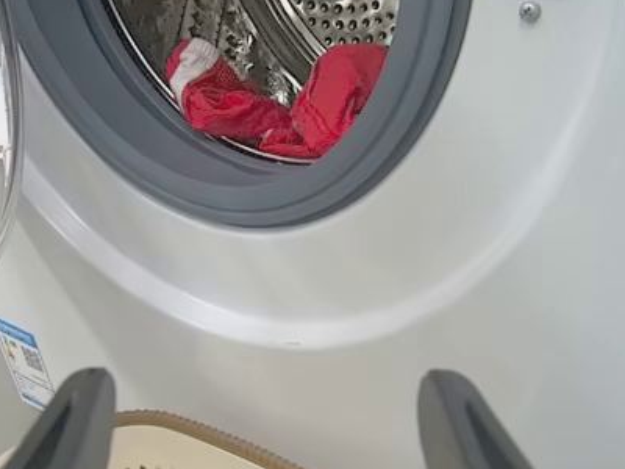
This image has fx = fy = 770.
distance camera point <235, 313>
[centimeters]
53.7 cm, roughly.
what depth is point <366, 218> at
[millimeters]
447 mm from the camera.
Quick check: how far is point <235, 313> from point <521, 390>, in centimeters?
roughly 20.9 cm
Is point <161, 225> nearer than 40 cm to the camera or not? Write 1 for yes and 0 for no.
0
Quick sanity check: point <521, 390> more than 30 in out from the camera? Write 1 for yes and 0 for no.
0
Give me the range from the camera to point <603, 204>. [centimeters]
34.7 cm.
